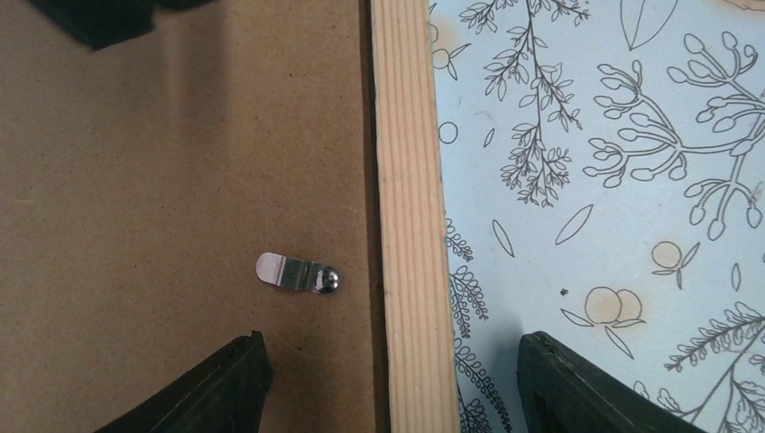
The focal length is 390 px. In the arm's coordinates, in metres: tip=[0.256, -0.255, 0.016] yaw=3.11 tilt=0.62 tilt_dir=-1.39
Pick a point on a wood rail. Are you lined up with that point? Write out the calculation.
Wood rail: at (411, 226)
Spot straight below the gripper: (391, 356)
Offset right in the picture: about 0.006 m
Offset up in the picture: about 0.031 m
Picture right, in the arm's axes = (cos(yaw), sin(yaw)) = (cos(3.11), sin(3.11)) = (-1.000, 0.032)
Picture up, in the arm's axes = (-sin(yaw), cos(yaw)) = (-0.032, -1.000)
Move = offset right * picture right + offset up * picture up = 0.006 * (-1.000, 0.032) + 0.031 * (-0.032, -1.000) = (-0.007, -0.031) m
Goal = tip + move = (0.256, -0.255) + (-0.007, -0.031) = (0.249, -0.286) m
Length of the move = sqrt((-0.007)^2 + (-0.031)^2) = 0.032 m
Lined up (within 0.02 m)? 0.032 >= 0.02, so no
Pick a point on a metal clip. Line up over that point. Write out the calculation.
Metal clip: at (299, 275)
Spot straight below the gripper: (391, 356)
Offset right in the picture: about -0.023 m
Offset up in the picture: about 0.020 m
Picture right, in the arm's axes = (cos(yaw), sin(yaw)) = (cos(3.11), sin(3.11)) = (-1.000, 0.032)
Picture up, in the arm's axes = (-sin(yaw), cos(yaw)) = (-0.032, -1.000)
Move = offset right * picture right + offset up * picture up = -0.023 * (-1.000, 0.032) + 0.020 * (-0.032, -1.000) = (0.022, -0.021) m
Goal = tip + move = (0.256, -0.255) + (0.022, -0.021) = (0.278, -0.276) m
Length of the move = sqrt(0.022^2 + (-0.021)^2) = 0.030 m
Lined up to begin with (within 0.02 m)? 0.030 >= 0.02, so no
